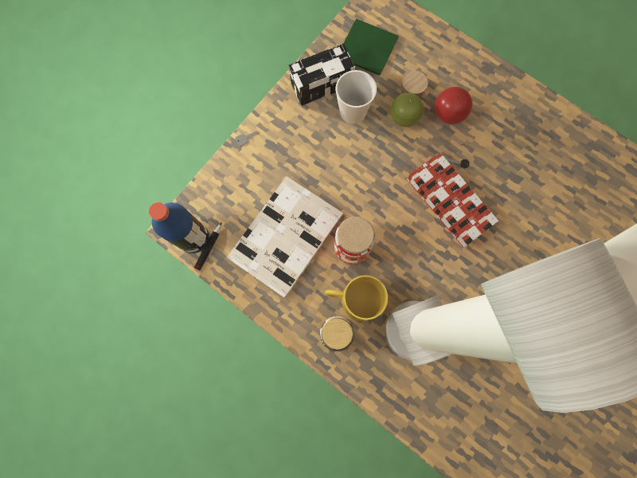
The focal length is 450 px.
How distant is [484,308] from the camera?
0.417 metres

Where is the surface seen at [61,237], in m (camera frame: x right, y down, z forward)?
(-0.953, -0.007, 1.662)

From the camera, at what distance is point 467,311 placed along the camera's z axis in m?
0.470

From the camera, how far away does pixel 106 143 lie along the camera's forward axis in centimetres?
173.9

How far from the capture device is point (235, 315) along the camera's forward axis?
159.4cm

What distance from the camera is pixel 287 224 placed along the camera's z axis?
37.21 inches

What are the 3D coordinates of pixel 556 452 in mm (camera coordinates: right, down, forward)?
(460, 411, 864)

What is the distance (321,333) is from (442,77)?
25.63 inches

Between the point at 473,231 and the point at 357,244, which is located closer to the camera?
the point at 357,244

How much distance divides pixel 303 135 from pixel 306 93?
0.091 meters

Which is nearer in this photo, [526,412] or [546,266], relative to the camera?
[546,266]

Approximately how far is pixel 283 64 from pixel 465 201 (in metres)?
1.161

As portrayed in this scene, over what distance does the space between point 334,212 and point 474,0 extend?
4.713 ft

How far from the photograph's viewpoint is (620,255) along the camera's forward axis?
0.338 m

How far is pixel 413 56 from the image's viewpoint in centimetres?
104.7

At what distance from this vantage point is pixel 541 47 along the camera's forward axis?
5.928 ft

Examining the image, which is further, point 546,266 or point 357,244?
point 357,244
